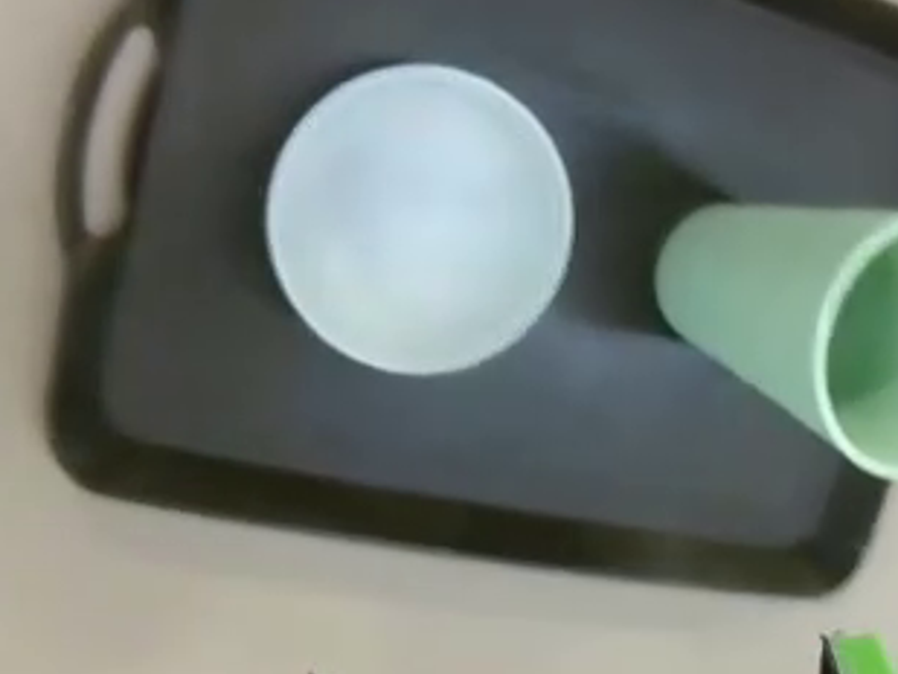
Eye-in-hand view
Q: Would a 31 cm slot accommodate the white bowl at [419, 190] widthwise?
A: Yes.
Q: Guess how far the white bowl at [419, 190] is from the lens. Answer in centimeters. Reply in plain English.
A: Maybe 44.0 cm.
